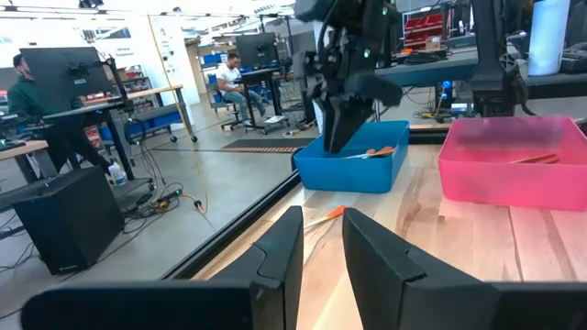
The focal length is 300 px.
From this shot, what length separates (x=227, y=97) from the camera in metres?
4.961

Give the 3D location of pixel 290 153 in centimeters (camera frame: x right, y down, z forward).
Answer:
(-7.3, -17.8, 368.9)

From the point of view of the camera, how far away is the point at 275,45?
466.9 cm

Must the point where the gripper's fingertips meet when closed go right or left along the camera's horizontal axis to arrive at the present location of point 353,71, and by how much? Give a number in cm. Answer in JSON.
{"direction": "right", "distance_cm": 6.4}

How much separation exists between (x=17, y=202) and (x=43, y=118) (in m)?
0.970

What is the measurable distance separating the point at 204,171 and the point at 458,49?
3.000 m

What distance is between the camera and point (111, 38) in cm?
492.2

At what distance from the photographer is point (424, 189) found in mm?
505

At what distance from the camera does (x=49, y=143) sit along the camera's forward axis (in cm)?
255.6

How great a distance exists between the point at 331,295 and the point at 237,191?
8.730ft

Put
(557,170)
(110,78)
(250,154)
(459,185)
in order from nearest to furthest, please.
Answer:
(557,170)
(459,185)
(110,78)
(250,154)

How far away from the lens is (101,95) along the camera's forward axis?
2928mm

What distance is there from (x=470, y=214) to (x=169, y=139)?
5.627 meters

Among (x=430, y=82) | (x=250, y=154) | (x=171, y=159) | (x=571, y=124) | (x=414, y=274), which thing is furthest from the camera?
(x=171, y=159)

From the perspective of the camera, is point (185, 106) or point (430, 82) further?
point (185, 106)

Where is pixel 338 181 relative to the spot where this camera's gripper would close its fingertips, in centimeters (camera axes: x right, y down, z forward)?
(6.8, 0.5, 43.4)

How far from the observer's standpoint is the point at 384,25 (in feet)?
1.283

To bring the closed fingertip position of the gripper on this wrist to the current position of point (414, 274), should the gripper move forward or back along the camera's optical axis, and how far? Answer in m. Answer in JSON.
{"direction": "back", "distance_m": 0.049}

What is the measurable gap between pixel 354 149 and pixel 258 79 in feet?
14.050

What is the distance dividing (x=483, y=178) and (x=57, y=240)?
2.454 metres

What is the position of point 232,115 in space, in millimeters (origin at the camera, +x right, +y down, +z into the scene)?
(-1252, -1040, 5841)

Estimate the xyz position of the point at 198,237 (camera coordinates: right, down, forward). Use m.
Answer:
(-0.730, 0.523, 2.215)

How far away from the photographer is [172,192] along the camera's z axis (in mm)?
3061

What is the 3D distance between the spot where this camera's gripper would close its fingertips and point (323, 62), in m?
0.306

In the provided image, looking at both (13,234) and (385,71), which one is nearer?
(385,71)

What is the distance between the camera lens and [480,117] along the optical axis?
2.160ft

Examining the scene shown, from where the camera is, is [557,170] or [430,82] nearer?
[557,170]
